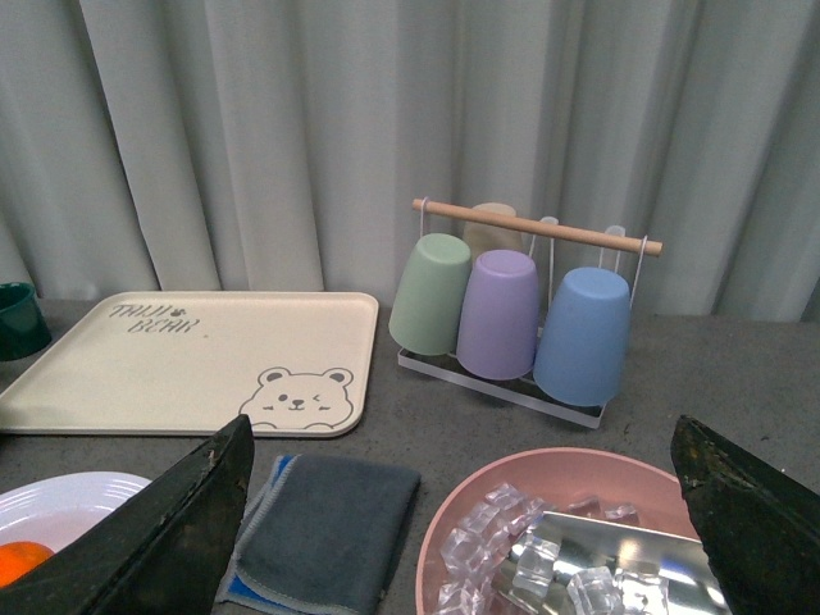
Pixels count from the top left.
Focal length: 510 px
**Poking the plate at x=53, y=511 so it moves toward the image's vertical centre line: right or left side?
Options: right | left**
left

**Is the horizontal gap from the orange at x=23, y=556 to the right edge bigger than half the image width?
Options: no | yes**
yes

